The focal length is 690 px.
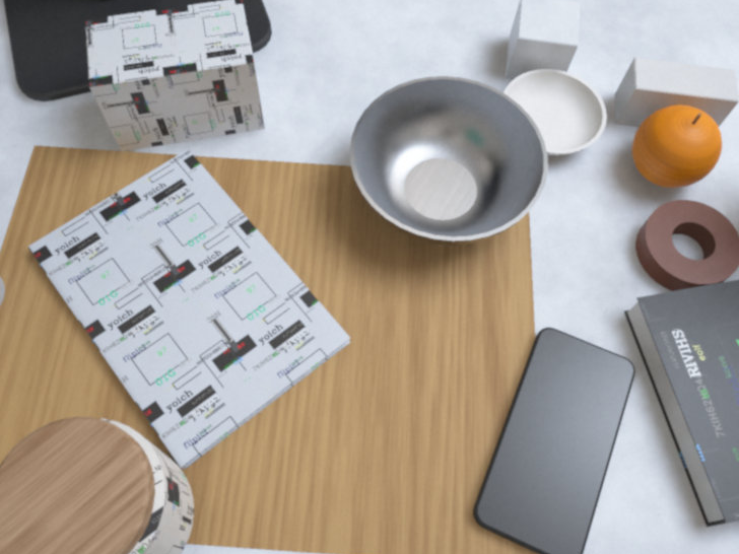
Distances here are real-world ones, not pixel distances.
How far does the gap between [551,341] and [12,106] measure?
0.47 meters

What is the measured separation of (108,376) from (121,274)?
7.4cm

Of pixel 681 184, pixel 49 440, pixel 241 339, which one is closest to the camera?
pixel 49 440

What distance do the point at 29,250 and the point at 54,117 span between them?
13.0 centimetres

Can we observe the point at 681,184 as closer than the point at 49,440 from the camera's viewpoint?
No

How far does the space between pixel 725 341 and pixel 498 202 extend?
184 mm

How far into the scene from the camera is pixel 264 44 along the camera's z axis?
597 millimetres

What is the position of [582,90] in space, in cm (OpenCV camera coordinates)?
(17.7, -15.5, 57.4)

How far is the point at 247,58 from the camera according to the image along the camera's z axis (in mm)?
494

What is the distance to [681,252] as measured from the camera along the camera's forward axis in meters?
0.53

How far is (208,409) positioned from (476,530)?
0.624 feet

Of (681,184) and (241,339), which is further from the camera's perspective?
(681,184)

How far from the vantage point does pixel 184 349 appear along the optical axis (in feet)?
1.54

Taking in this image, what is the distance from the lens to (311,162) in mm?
552

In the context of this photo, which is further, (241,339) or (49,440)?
(241,339)

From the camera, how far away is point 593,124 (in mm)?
563

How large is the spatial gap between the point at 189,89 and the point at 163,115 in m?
0.03

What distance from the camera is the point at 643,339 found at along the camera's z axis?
0.49 metres

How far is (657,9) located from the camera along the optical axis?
636 mm

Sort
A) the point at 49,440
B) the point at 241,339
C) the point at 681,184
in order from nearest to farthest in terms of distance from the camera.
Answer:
1. the point at 49,440
2. the point at 241,339
3. the point at 681,184

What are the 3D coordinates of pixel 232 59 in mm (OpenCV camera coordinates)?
(-99, -157, 493)

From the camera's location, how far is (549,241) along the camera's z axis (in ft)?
1.73

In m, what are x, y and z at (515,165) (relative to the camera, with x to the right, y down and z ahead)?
(0.112, -0.085, 0.529)
